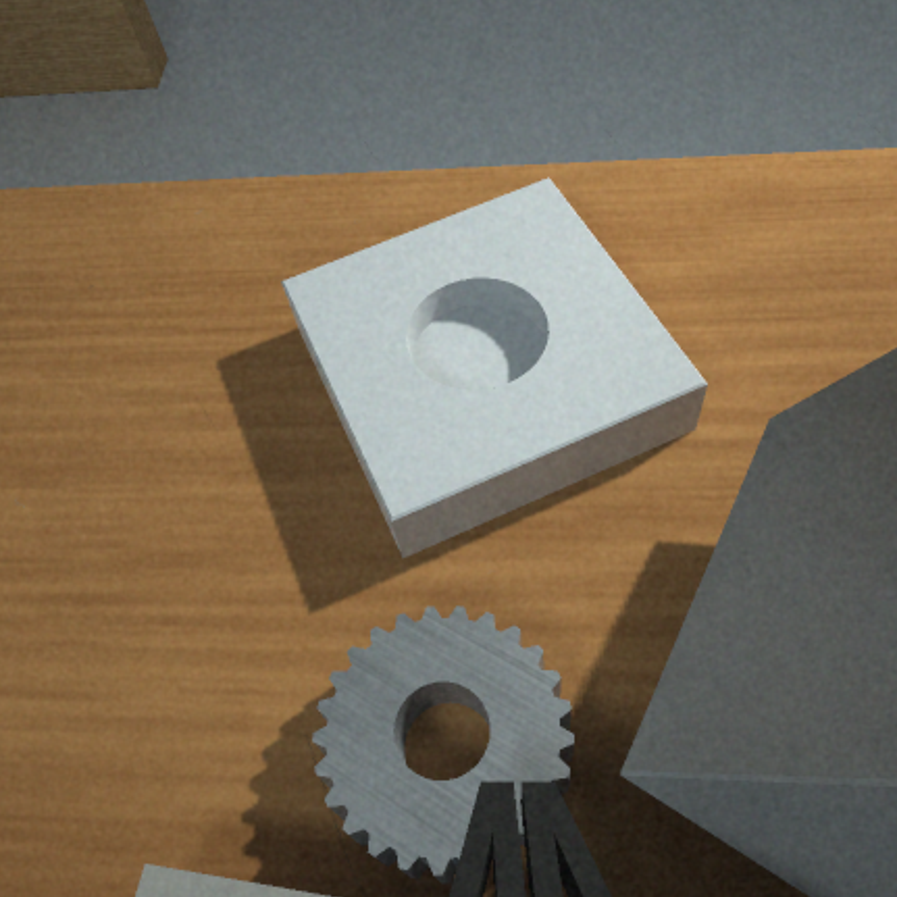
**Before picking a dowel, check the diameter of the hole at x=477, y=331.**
approximately 2.9cm

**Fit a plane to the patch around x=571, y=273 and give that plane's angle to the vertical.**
approximately 90°

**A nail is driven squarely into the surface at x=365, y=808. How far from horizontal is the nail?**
approximately 90°

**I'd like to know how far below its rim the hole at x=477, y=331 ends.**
approximately 0.8cm

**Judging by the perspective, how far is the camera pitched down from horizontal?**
approximately 58°

